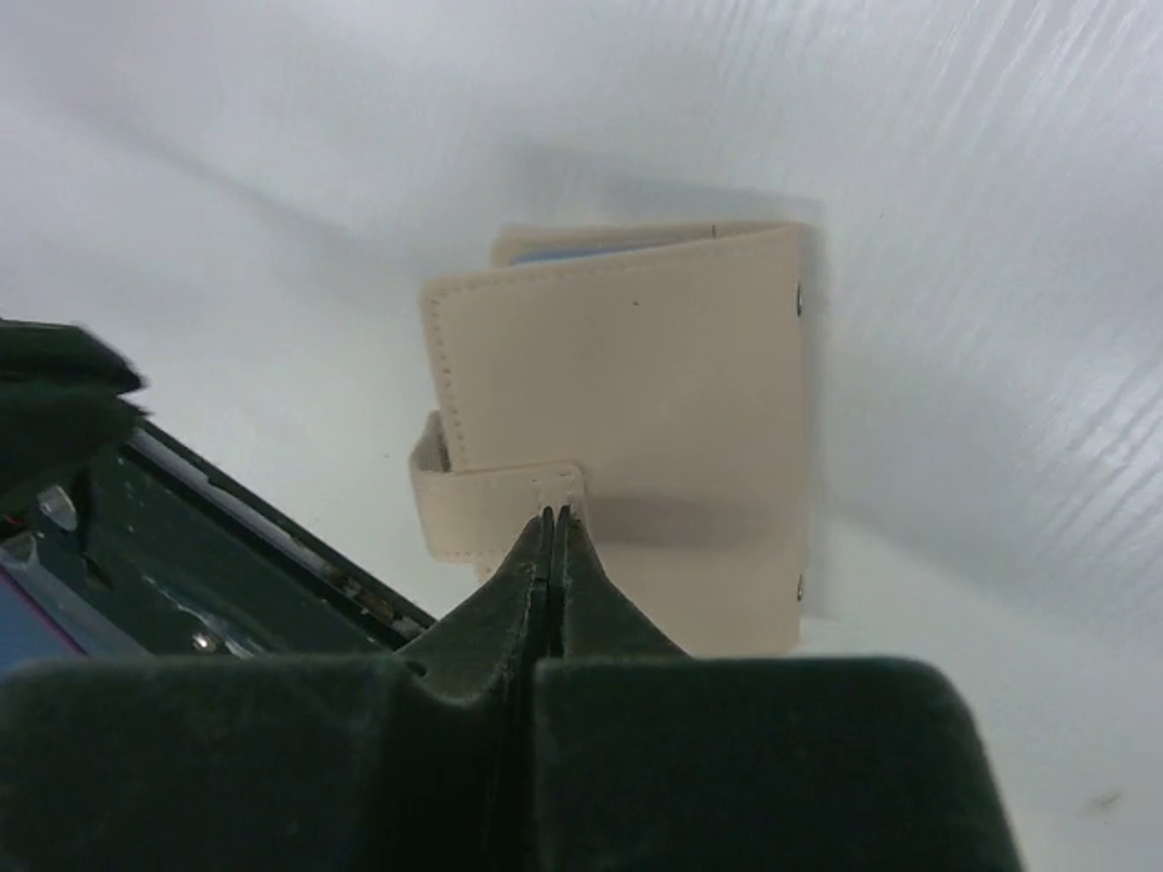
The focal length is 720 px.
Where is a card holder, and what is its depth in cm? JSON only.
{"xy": [615, 367], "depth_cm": 14.7}
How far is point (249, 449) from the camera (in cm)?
27.1
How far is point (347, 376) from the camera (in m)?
0.231
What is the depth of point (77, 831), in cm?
3.0
